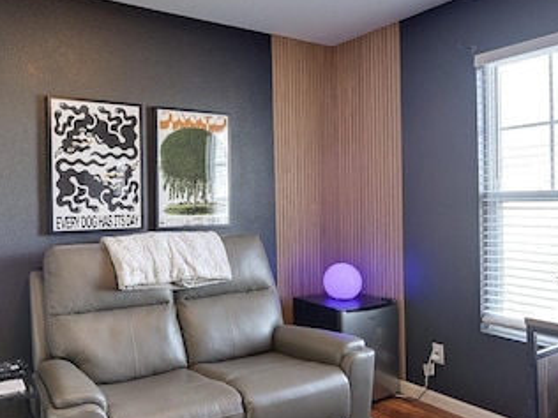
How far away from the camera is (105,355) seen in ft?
7.56

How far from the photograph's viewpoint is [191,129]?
3212 mm

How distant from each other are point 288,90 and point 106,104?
1.41m

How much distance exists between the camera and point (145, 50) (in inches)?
120

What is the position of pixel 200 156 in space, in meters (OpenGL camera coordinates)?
(-0.51, 0.34, -3.25)

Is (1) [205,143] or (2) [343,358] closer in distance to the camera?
(2) [343,358]

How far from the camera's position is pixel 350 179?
389 cm

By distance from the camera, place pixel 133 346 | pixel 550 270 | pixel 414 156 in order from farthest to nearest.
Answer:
pixel 414 156
pixel 550 270
pixel 133 346

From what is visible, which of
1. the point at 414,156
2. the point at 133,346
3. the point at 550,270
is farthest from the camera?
the point at 414,156

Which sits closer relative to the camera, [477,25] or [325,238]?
[477,25]

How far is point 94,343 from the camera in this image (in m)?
2.31

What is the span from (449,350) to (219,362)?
149cm

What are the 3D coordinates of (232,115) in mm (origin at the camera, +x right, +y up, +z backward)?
(-328, 629, -3440)

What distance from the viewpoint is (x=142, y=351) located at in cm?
242

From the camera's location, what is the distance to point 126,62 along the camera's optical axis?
2963mm

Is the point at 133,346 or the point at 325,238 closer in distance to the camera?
the point at 133,346

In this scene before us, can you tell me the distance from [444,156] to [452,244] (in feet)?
1.78

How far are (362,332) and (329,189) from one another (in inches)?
46.1

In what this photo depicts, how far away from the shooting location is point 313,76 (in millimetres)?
3923

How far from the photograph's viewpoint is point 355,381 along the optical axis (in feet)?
8.04

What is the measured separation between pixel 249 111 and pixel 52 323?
192 centimetres

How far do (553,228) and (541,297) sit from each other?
14.6 inches

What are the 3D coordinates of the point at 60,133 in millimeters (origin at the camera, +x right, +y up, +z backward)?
(-1194, 414, -2690)
